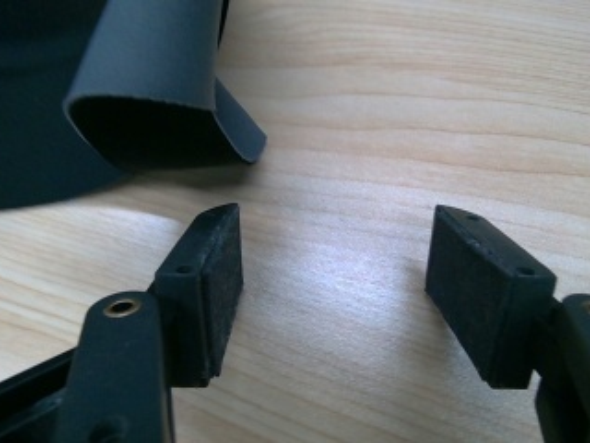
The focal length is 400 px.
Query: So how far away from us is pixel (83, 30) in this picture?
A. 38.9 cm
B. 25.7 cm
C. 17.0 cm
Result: C
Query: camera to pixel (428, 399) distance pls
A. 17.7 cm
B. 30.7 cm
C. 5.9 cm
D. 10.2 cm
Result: D
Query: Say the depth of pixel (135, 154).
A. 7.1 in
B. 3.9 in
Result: B
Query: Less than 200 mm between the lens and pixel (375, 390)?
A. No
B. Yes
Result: B
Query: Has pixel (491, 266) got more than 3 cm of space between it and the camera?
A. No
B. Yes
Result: B
